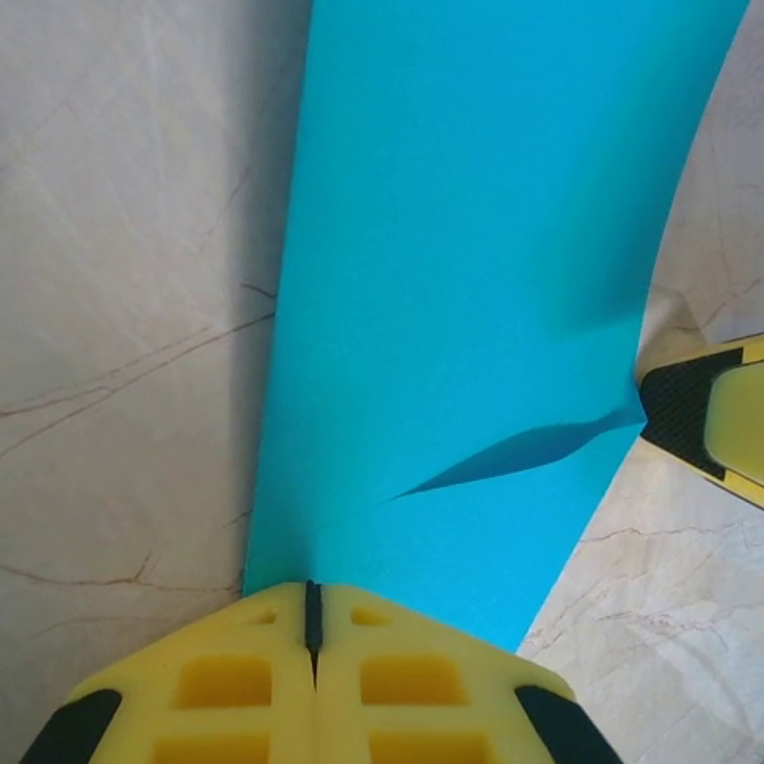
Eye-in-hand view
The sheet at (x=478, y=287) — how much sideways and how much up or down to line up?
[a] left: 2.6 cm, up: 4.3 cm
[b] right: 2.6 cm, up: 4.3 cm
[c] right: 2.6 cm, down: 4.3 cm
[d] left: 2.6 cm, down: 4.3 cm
b
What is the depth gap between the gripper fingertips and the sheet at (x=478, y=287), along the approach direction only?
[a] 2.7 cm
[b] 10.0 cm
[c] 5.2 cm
a
